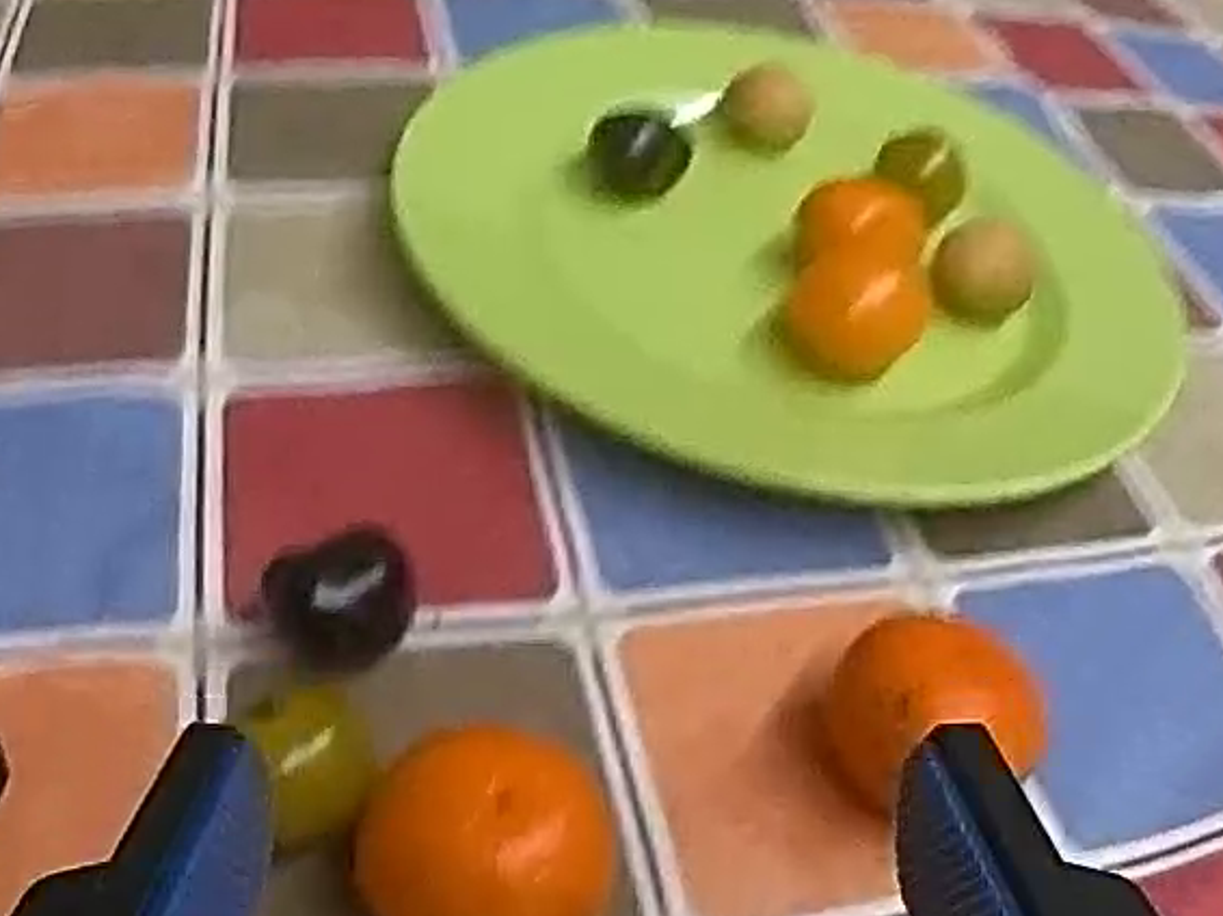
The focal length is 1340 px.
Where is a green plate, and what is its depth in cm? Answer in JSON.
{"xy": [629, 318], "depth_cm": 33.3}
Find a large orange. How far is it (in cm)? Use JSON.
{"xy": [485, 837], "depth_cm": 18.7}
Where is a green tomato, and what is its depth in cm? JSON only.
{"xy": [318, 757], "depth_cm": 20.4}
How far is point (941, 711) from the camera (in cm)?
21.8
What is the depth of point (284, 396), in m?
0.300
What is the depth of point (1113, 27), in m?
0.570
